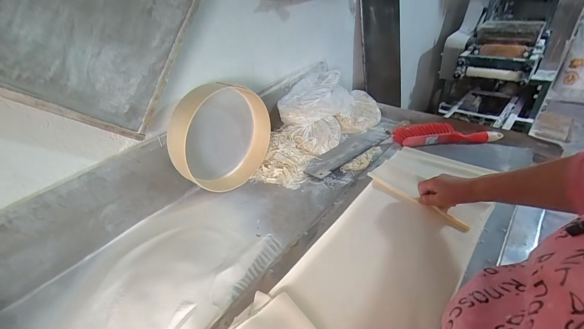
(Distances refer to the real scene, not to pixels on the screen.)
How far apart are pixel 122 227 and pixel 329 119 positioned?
74.9cm

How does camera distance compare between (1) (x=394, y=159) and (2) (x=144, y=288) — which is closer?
(2) (x=144, y=288)

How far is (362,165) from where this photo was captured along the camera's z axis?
2.875 feet

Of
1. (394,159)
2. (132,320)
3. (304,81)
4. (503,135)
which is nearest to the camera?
(132,320)

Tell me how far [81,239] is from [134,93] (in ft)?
1.254

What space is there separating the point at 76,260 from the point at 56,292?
0.077 metres

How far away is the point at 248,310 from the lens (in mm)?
467

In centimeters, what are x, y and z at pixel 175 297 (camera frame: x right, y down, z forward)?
(-22.9, 26.1, 54.1)

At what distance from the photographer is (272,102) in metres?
1.005

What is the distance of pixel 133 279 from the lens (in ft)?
1.919

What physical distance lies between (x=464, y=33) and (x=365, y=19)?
1.067m

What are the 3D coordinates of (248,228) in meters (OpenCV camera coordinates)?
(-0.111, 0.165, 0.712)

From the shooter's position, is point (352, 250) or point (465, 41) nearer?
point (352, 250)

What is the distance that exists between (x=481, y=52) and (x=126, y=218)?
2221 mm

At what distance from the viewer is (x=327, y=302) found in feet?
1.560

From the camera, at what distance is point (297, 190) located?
0.820m

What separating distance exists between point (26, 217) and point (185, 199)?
1.134 feet

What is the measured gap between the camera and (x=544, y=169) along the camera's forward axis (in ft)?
1.411

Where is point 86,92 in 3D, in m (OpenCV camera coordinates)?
(-0.397, -0.138, 0.534)

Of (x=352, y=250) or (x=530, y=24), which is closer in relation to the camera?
(x=352, y=250)

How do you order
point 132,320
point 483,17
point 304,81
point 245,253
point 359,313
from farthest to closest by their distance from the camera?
point 483,17 → point 304,81 → point 245,253 → point 132,320 → point 359,313

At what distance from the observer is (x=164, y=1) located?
57.9 centimetres

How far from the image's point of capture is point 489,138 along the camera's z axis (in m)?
0.884
